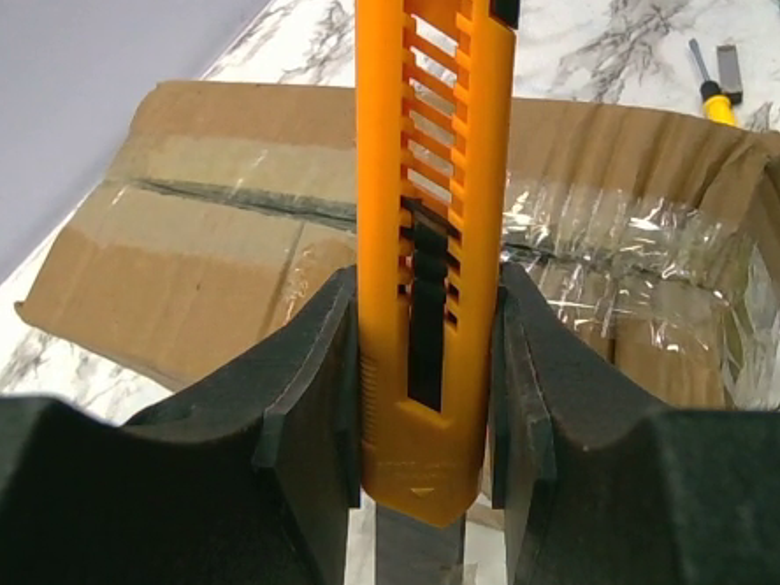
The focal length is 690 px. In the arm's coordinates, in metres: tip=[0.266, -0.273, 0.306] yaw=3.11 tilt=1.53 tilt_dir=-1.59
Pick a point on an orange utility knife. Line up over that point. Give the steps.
Orange utility knife: pixel (431, 28)
Spot straight below the gripper: (589, 540)
Offset right in the picture ~ 0.019 m (measured in the arm's xy plane; from this camera angle, the point appears left of the landing spot)
Offset up in the picture ~ 0.007 m
Picture right, in the arm's axes = (cos(yaw), sin(yaw)) = (cos(3.11), sin(3.11)) = (-1.000, 0.032)
Picture up, in the arm's axes = (-sin(yaw), cos(yaw)) = (-0.032, -1.000)
Move = offset right * picture right + offset up * picture up = 0.019 * (-1.000, 0.032) + 0.007 * (-0.032, -1.000) = (-0.019, -0.006) m
Target = tip + move = (0.266, -0.273) + (-0.019, -0.006) = (0.247, -0.279) m
Distance to move = sqrt((-0.019)**2 + (-0.006)**2) = 0.01992 m
Lined up before the move (within 0.02 m)? 0.01992 < 0.02, so yes
